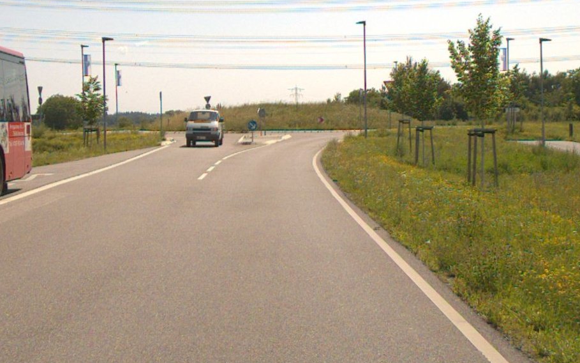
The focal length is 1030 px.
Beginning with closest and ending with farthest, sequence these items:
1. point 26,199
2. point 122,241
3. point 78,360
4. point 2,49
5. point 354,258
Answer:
point 78,360, point 354,258, point 122,241, point 26,199, point 2,49

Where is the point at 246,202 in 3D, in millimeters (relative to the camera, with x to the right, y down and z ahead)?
(-798, 362, 18993)

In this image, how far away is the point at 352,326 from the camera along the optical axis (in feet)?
25.3

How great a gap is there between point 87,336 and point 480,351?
8.82 feet

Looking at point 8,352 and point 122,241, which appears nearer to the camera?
point 8,352

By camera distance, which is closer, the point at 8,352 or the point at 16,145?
the point at 8,352

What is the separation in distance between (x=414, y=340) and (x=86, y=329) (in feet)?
7.57

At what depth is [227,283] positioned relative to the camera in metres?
9.74

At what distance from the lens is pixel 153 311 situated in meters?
8.13

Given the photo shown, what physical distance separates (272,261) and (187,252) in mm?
1236

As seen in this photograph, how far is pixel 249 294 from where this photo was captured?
9000 mm

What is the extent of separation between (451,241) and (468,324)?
425 cm

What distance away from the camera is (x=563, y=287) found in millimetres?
8500

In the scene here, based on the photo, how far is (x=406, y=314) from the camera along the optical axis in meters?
8.16

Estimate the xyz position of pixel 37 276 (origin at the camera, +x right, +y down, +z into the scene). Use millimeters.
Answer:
(-2396, 857, 9832)

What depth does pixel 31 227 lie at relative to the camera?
568 inches

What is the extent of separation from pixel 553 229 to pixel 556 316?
4900mm

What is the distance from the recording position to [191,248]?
12121 mm

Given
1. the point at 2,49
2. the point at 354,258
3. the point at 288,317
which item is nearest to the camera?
the point at 288,317

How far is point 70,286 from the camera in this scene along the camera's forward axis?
9.32m

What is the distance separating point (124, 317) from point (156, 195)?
12207 mm

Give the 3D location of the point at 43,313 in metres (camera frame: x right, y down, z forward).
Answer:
(-1.90, 0.96, 7.96)

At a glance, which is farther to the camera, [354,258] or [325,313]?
[354,258]
